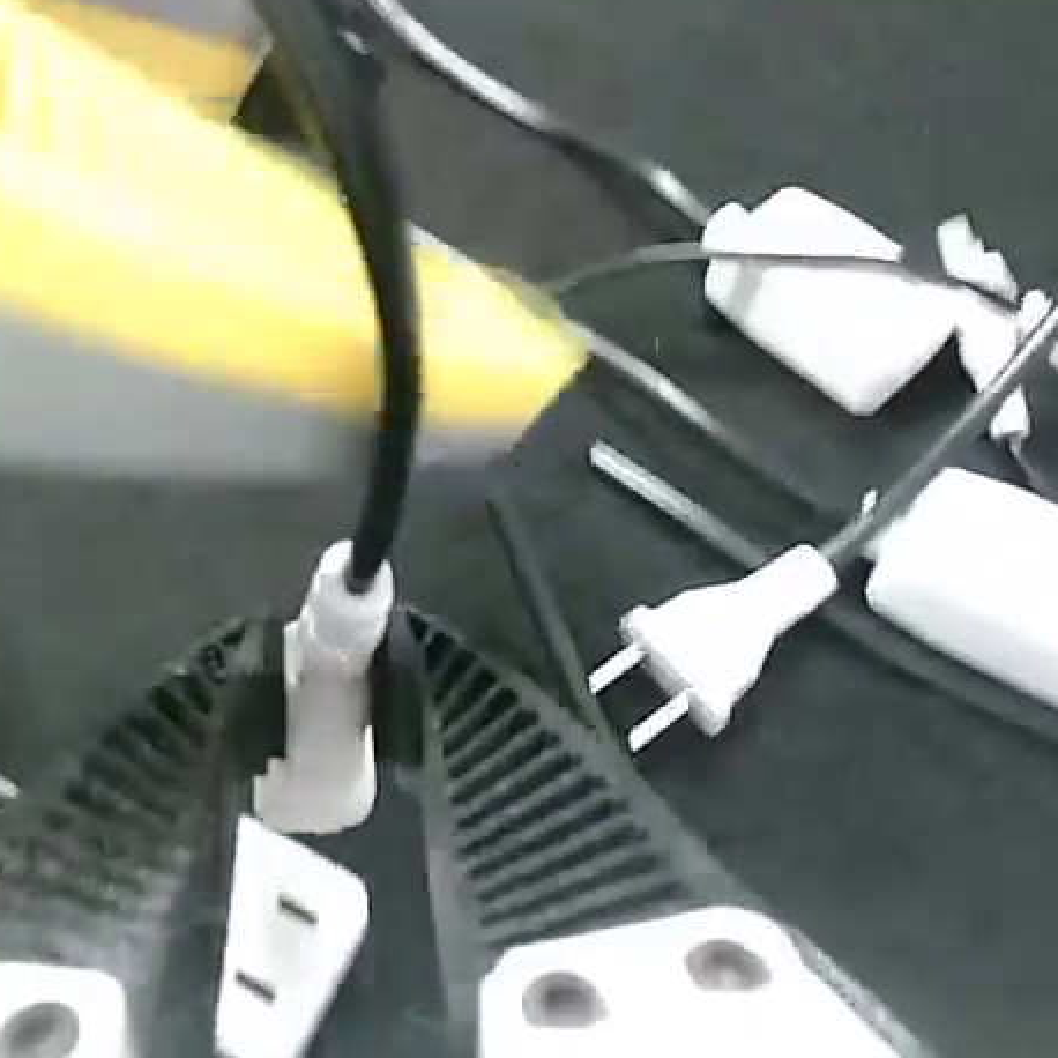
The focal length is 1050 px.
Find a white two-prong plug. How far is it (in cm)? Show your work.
Location: (705, 641)
Endpoints: (697, 589), (738, 699)
Apparent span = sqrt((738 - 697)**2 + (699 - 589)**2) = 117 px
Real span ~ 2.2 cm
Depth = focal length * real span / apparent span = 1050 * 2.2 / 117 = 19.7 cm
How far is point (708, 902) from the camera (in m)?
0.083
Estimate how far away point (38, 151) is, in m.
0.061
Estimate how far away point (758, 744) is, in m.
0.195
